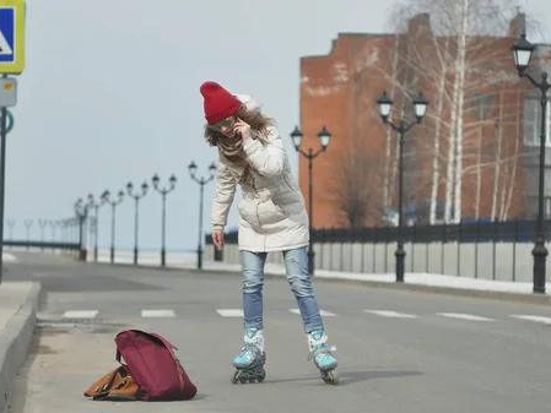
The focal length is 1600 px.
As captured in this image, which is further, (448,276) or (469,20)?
(469,20)

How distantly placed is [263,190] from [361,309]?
12962mm

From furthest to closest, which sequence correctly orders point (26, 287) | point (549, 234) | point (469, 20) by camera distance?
1. point (469, 20)
2. point (549, 234)
3. point (26, 287)

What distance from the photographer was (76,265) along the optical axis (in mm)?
76864

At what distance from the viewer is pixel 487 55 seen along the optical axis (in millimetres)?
59509

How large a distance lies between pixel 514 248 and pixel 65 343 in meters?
26.8

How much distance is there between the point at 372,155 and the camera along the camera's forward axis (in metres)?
77.6

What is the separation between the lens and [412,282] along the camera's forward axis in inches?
1570

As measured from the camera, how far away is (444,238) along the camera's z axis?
48.0 m

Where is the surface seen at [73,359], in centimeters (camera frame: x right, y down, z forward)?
(-172, 130, 1352)

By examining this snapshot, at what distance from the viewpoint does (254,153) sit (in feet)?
33.1

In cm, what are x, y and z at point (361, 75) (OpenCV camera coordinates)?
(402, -615, 7469)

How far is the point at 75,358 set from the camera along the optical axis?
13.7 metres

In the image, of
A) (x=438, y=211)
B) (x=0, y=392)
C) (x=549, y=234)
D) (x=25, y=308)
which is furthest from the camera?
(x=438, y=211)

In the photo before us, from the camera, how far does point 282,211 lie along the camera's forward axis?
1063cm

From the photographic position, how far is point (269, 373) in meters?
11.9

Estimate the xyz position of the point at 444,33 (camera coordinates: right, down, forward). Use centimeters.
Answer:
(643, -657, 6057)

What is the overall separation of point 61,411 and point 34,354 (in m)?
4.74

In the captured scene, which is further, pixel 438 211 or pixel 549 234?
pixel 438 211

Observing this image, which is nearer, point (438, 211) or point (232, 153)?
point (232, 153)

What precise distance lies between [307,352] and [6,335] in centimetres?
265

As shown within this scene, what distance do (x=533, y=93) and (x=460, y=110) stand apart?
1367 centimetres

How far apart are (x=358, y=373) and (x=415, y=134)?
56025mm
